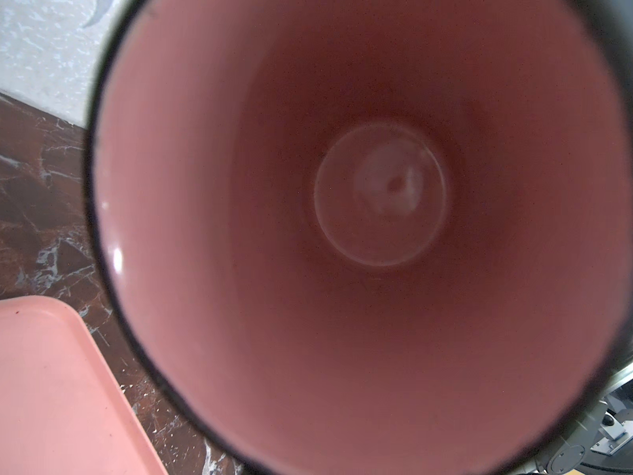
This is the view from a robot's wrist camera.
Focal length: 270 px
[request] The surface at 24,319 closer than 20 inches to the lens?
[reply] Yes.
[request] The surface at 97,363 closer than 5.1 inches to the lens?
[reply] No.
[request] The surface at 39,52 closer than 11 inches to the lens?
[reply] No.
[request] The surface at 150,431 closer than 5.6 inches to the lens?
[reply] No.
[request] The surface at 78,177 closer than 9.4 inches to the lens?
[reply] No.
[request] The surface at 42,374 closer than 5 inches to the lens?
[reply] No.
